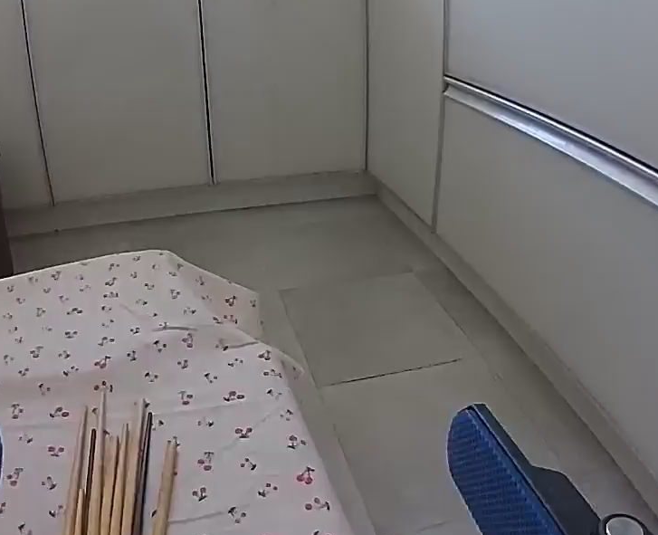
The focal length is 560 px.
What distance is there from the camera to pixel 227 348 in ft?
1.718

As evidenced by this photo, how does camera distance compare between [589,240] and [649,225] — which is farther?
[589,240]

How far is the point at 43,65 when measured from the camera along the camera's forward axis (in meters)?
1.085

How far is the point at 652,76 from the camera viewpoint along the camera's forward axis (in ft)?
1.741

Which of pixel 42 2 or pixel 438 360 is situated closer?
pixel 438 360

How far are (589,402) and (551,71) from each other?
0.476 meters

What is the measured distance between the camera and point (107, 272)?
2.042 ft

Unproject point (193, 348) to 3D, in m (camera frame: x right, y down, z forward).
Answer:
(-0.127, 0.078, 0.513)

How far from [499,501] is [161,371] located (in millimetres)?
431

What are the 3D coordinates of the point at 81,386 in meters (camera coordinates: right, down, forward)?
(-0.215, 0.107, 0.450)

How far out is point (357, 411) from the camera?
823mm

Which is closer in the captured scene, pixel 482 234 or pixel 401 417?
pixel 401 417

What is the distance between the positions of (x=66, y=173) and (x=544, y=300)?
1081 mm

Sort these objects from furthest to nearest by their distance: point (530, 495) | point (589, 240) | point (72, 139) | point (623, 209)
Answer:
point (72, 139) > point (589, 240) > point (623, 209) > point (530, 495)

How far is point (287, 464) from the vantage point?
39.9 centimetres

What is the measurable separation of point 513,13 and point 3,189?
46.46 inches

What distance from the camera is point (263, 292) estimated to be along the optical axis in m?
1.102

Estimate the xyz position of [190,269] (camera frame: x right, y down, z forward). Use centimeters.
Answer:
(-16.6, 0.2, 65.7)

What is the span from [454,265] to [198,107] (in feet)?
2.251

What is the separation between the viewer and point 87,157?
1.224 meters

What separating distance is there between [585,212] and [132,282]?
1.913ft

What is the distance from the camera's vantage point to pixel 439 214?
1.121 meters

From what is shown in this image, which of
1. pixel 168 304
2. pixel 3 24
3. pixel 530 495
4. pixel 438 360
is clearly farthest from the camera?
pixel 3 24
